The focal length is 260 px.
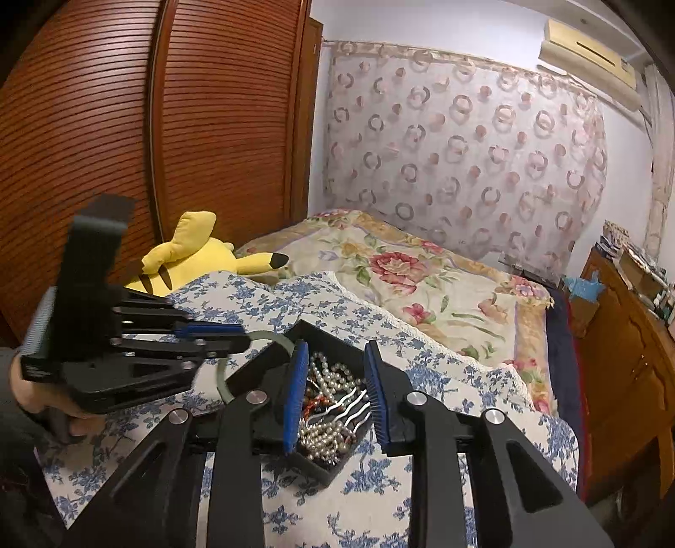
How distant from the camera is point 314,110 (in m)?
1.812

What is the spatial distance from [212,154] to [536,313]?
1464 mm

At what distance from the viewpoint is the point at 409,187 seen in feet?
6.132

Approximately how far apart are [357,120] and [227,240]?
1499 mm

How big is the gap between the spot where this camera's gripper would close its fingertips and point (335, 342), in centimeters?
14.8

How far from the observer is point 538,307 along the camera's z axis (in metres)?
0.894

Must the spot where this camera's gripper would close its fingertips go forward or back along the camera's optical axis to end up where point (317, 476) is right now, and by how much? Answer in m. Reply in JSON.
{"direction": "forward", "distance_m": 0.048}

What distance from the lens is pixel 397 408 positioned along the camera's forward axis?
0.256 ft

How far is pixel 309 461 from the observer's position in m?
0.161

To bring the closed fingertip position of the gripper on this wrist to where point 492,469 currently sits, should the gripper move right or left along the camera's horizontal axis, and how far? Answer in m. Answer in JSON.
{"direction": "right", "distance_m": 0.042}

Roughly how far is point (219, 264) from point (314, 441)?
1.909 ft

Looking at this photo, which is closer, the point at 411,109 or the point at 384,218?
the point at 411,109

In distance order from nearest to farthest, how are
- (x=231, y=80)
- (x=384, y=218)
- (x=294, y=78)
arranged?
(x=231, y=80)
(x=294, y=78)
(x=384, y=218)

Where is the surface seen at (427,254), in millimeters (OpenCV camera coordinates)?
(445, -146, 1214)

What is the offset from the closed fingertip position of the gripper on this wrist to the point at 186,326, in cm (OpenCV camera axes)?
(-11.6, -0.4, 4.6)

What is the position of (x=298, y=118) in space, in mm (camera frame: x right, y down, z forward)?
(-186, -832, 1100)

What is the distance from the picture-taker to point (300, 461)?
174 millimetres

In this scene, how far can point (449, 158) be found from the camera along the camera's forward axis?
1.607 meters

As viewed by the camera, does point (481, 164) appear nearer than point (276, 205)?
No

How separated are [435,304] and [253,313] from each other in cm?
71.4

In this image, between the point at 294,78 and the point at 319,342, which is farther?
the point at 294,78

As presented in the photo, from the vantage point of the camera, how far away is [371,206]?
2.106 metres

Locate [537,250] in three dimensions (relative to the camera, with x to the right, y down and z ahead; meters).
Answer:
(1.510, -0.258, 1.507)

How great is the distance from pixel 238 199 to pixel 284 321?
855 mm

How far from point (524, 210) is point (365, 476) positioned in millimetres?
1974

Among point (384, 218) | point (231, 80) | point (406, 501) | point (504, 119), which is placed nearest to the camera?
point (406, 501)

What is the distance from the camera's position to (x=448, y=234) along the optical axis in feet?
6.175
